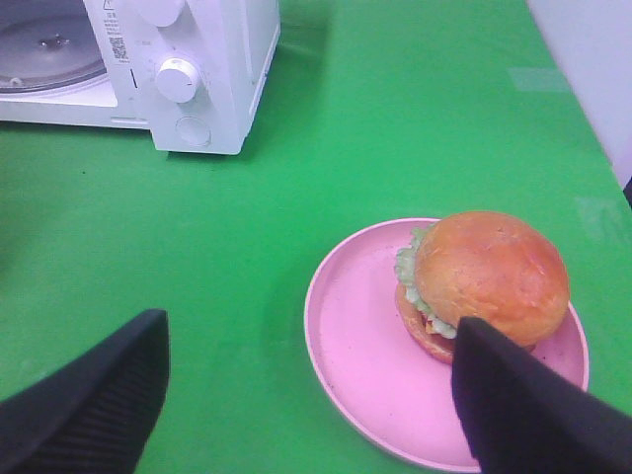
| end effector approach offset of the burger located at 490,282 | 0.178 meters. |
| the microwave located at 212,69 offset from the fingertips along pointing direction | 0.372 meters. |
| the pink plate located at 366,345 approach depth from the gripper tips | 0.220 meters. |
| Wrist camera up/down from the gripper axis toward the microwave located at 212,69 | Up. |
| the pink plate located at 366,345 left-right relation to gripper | Right. |
